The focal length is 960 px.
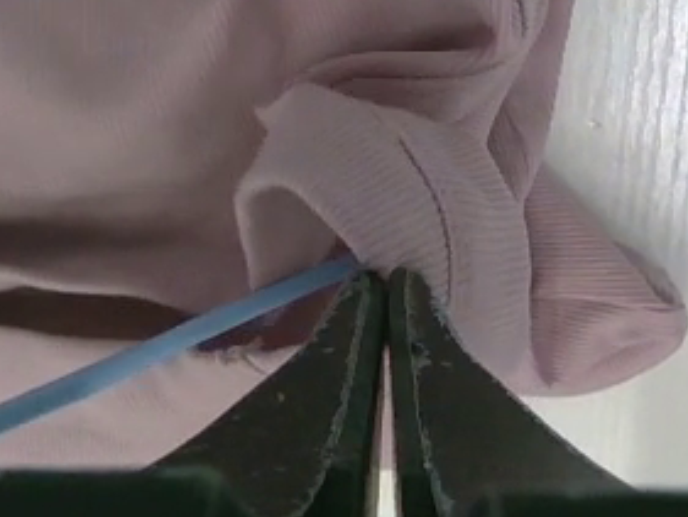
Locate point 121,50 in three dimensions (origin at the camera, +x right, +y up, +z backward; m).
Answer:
(-0.047, 0.044, -0.205)

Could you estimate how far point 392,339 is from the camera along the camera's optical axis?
4.52 inches

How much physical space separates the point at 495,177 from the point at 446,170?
0.017 meters

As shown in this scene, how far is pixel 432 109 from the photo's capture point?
19.2cm

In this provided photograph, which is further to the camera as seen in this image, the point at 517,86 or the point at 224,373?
the point at 517,86

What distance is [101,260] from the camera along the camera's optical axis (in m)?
0.224

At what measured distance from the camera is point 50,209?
8.72 inches

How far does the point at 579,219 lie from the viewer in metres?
0.243

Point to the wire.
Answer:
(94, 385)

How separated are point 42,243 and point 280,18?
0.249 ft

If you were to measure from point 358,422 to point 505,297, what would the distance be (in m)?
0.105

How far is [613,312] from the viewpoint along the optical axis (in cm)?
23.9

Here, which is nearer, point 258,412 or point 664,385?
point 258,412

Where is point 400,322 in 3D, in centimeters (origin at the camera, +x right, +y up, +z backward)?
(0.7, -0.8, -11.9)

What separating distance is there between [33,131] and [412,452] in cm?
15.2

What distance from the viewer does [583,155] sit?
250 mm

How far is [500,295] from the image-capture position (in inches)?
7.40
